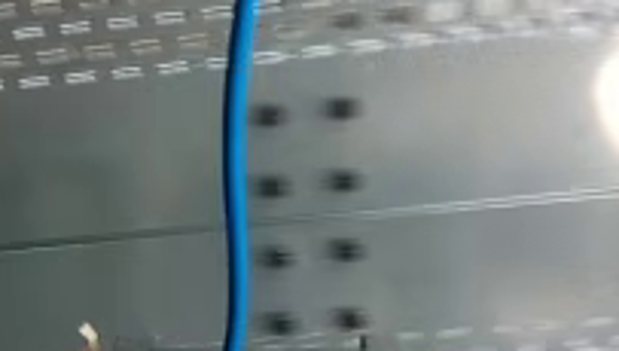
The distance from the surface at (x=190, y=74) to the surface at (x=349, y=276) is 4.3 in.
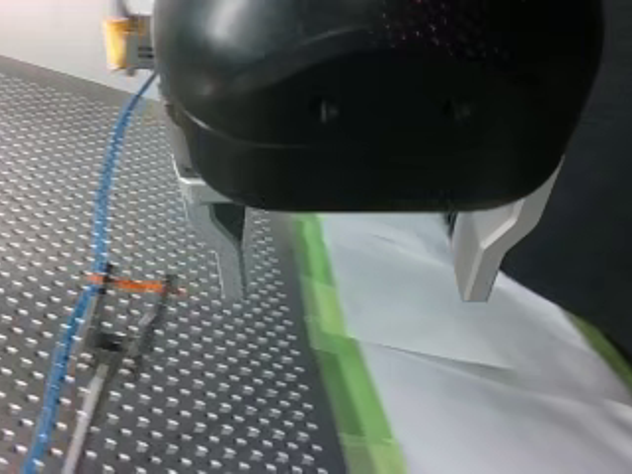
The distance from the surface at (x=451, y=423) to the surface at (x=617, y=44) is 21.0 in.
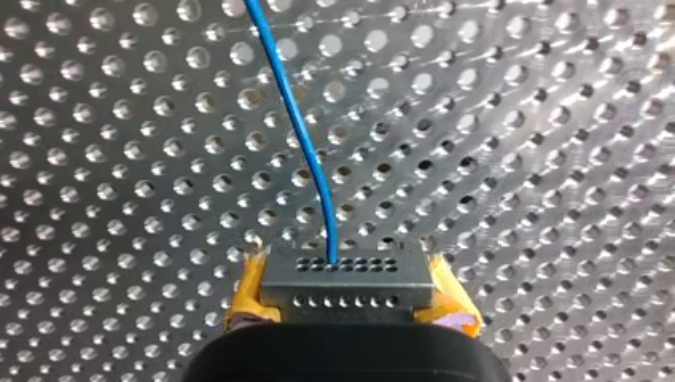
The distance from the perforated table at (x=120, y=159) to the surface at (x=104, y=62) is 1.8 in.
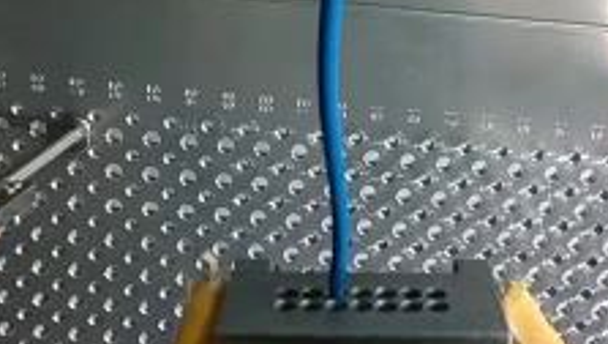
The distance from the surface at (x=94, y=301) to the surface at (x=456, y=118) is 9.1 in.
